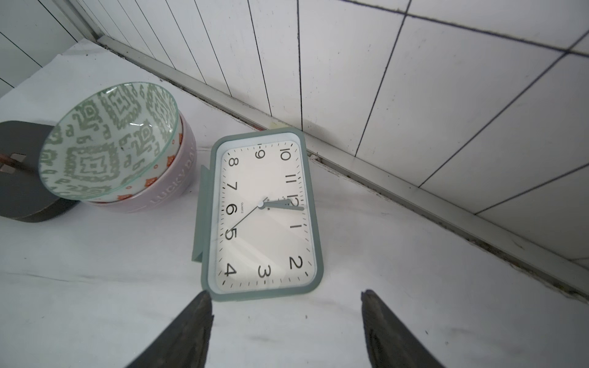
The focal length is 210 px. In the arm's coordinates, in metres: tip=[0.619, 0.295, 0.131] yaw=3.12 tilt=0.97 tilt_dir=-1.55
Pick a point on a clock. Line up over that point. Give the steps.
Clock: at (256, 233)
Where the gripper would land: (295, 303)
Offset right in the image ~ -0.033 m
Offset up in the image ~ 0.049 m
Image right, in the arm's axes = (cos(yaw), sin(yaw)) = (cos(3.12), sin(3.12)) = (-1.000, 0.022)
Image up, in the arm's axes = (-sin(yaw), cos(yaw)) = (-0.022, -1.000)
Move = offset right * image right + offset up * image up = -0.033 * (-1.000, 0.022) + 0.049 * (-0.022, -1.000) = (0.032, -0.050) m
Target = tip + move = (0.619, 0.295) + (0.032, -0.050) = (0.651, 0.245) m
Length of the move = sqrt(0.032**2 + (-0.050)**2) = 0.059 m
Lined up before moving (within 0.02 m)? 0.059 >= 0.02, so no
